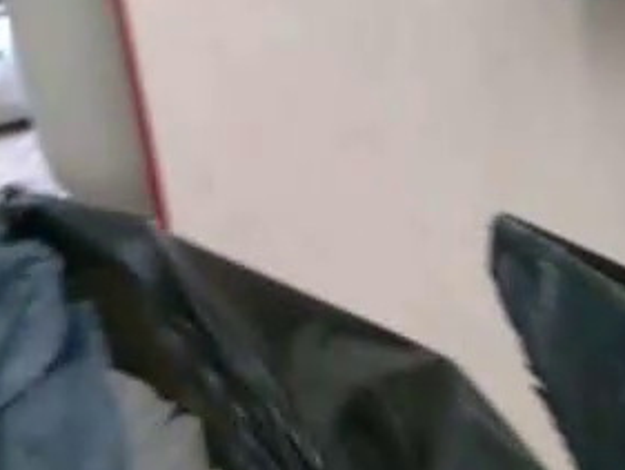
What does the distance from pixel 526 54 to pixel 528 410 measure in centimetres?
21.0

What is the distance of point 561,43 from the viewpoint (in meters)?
0.50

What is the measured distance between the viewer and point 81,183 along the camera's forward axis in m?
1.11

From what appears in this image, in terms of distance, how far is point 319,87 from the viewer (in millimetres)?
600

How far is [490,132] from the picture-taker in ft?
1.78

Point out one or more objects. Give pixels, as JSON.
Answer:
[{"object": "garbage bag", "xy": [199, 364]}]

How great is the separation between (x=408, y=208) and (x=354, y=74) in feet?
0.29

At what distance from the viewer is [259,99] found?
2.088 ft

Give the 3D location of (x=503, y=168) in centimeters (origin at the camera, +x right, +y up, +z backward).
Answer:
(12.8, 3.5, -54.7)

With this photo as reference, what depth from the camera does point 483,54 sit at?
0.53 meters

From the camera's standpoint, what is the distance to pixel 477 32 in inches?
20.58

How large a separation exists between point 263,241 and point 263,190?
4.1 centimetres

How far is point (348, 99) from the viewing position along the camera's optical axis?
0.59 m

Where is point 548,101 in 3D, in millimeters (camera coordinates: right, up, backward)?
(148, 65, -517)

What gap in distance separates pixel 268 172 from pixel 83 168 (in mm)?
535
